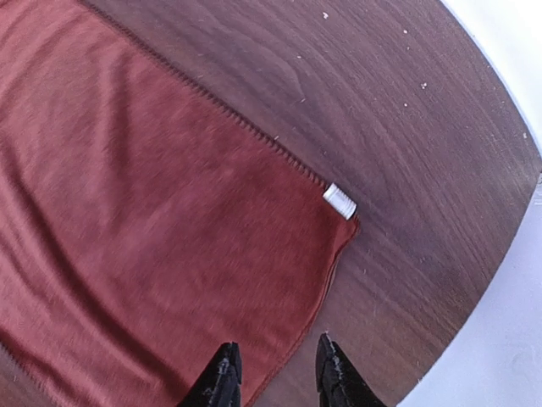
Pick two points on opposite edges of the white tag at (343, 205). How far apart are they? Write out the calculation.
Actual size ~ 2.6 cm
Opposite edges: (327, 189), (352, 214)
Apparent size = sqrt((352 - 327)**2 + (214 - 189)**2) = 35 px
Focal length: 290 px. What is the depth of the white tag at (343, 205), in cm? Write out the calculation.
Distance = focal length * actual size / apparent size = 290 * 2.6 / 35 = 21.5 cm
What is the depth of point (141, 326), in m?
0.185
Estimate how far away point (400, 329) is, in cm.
22.8
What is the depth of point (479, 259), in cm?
24.9
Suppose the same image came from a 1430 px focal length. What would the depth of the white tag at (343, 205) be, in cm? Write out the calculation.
Distance = focal length * actual size / apparent size = 1430 * 2.6 / 35 = 106.2 cm
